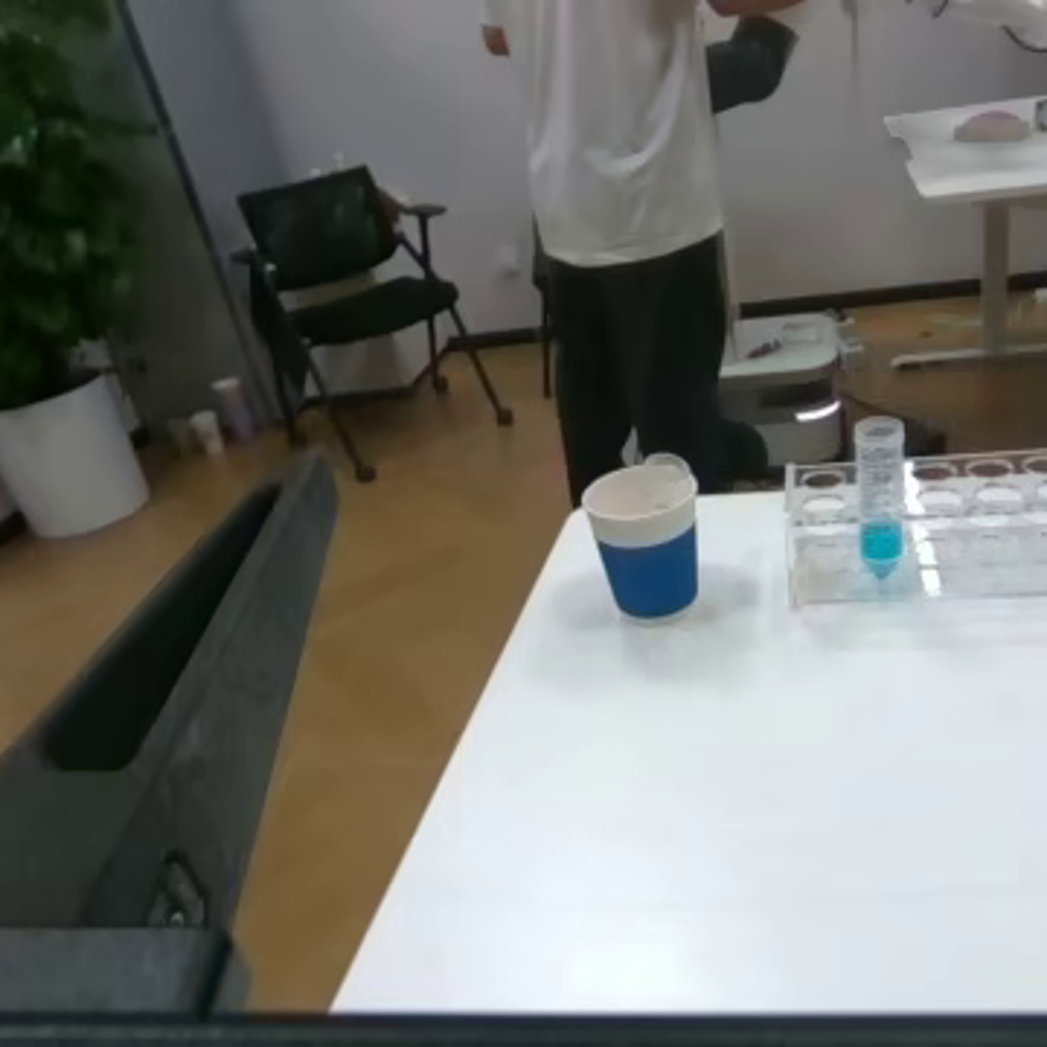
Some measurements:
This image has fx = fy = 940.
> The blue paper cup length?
~10.5 centimeters
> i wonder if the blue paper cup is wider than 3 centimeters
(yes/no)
Yes
